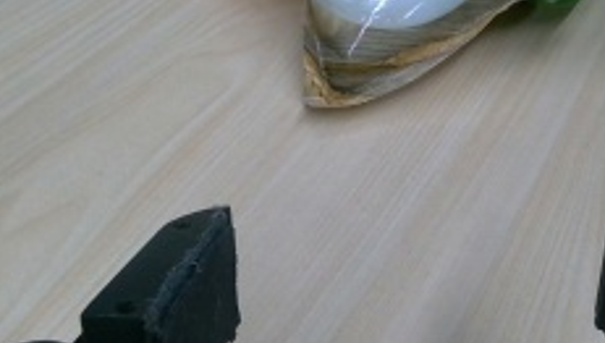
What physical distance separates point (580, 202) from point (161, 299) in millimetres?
164

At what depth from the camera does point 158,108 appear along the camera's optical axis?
0.759 feet

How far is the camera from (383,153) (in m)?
0.210

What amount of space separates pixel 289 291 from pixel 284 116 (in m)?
0.076

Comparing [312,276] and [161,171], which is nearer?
[312,276]

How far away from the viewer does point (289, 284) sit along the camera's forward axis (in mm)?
179

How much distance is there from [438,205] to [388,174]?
22mm

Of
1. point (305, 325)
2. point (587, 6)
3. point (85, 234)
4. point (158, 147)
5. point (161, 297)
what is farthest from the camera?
point (587, 6)

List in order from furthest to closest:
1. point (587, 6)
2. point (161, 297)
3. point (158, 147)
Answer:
point (587, 6) → point (158, 147) → point (161, 297)

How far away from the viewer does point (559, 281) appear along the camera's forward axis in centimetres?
17.2

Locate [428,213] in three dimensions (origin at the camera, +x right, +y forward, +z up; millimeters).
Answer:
(43, 192, -15)

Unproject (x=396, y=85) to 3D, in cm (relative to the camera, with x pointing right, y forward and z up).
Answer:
(3.8, 22.5, 3.4)

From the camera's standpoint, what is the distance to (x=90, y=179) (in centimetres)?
21.1

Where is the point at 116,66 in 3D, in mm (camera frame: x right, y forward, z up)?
(-76, 249, 43)

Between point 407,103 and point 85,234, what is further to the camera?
point 407,103

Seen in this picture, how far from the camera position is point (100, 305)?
0.073m

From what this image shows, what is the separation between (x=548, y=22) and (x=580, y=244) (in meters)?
0.120

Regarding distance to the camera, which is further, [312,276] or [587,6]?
[587,6]

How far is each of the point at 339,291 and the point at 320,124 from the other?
0.072 metres

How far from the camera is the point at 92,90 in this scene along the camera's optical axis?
24.0 cm

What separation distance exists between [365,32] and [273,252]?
0.091 metres

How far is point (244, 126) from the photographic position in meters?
0.223

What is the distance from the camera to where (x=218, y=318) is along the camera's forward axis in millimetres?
91
